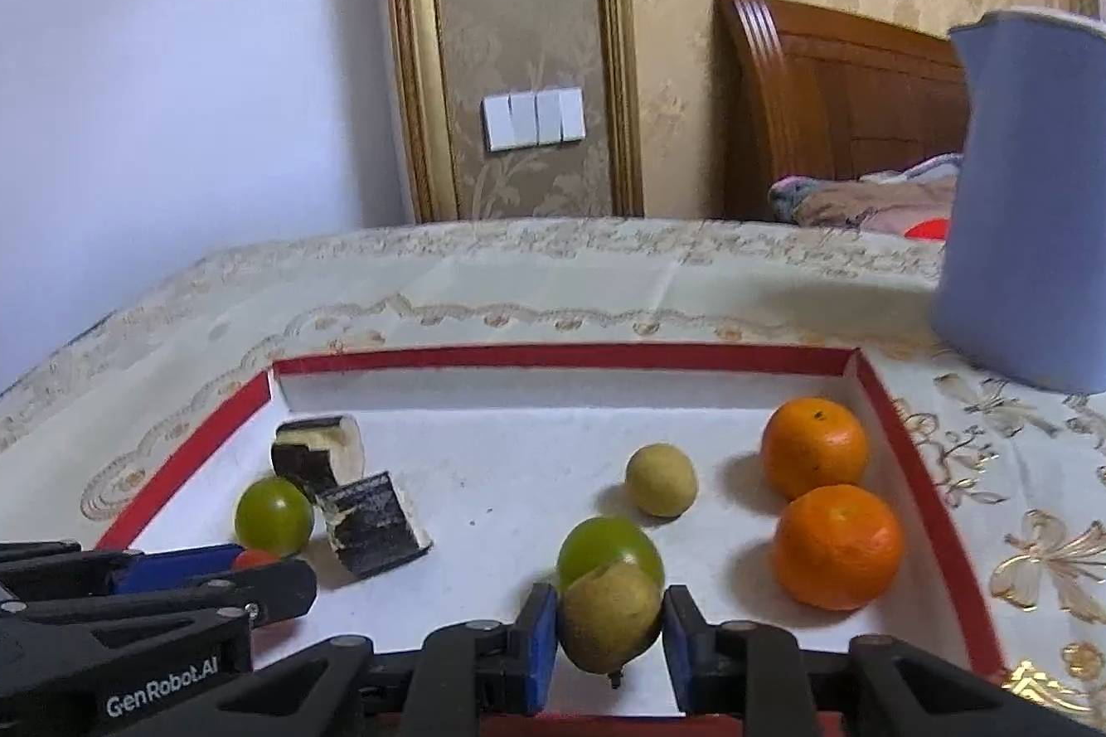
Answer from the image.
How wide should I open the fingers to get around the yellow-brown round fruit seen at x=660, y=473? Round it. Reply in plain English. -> Width-wise, the yellow-brown round fruit seen at x=660, y=473 comes in at 3 centimeters.
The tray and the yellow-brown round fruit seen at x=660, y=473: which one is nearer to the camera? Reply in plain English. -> In this photo, of the tray and the yellow-brown round fruit seen at x=660, y=473, the one closer to the camera is the yellow-brown round fruit.
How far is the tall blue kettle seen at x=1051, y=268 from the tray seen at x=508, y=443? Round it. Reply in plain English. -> Straight-line distance, the tall blue kettle seen at x=1051, y=268 to the tray seen at x=508, y=443: 32 centimeters.
